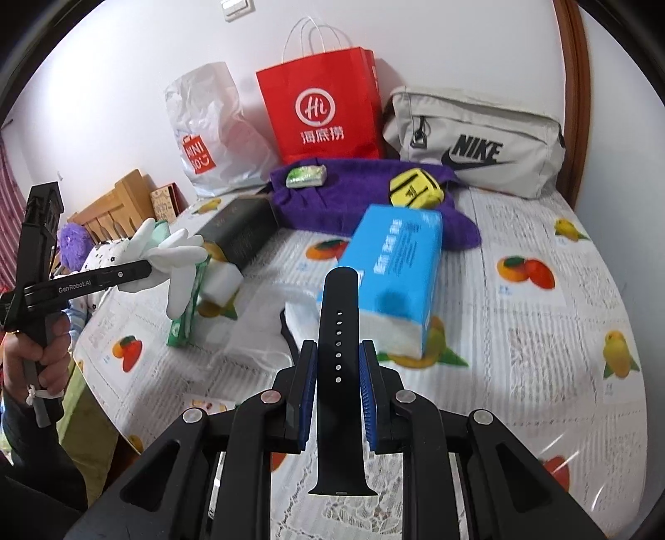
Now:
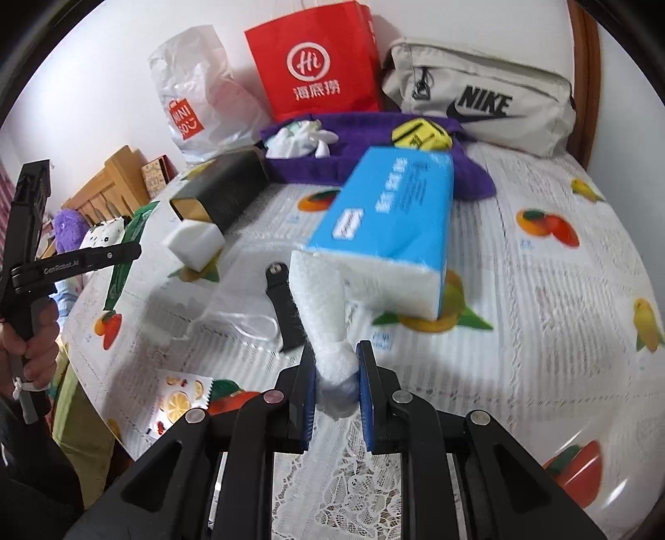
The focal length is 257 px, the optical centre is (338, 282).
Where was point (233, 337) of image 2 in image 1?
[253, 369]
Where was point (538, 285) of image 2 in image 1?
[511, 327]
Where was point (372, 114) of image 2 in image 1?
[373, 161]
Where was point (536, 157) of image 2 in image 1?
[524, 199]
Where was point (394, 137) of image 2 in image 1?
[392, 187]
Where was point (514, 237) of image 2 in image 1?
[494, 284]
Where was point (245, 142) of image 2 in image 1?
[254, 181]
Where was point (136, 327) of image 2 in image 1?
[157, 354]
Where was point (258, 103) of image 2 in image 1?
[267, 143]
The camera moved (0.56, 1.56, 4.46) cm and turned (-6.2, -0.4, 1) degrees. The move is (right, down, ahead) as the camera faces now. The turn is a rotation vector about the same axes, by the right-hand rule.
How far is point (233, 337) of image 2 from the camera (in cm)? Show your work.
Match in image 1: (253, 369)
Lens distortion: too large to triangulate
Estimated depth ~ 19.4 cm
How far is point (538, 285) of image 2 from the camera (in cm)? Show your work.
Match in image 1: (511, 327)
Lens distortion: too large to triangulate
Estimated depth ~ 16.7 cm
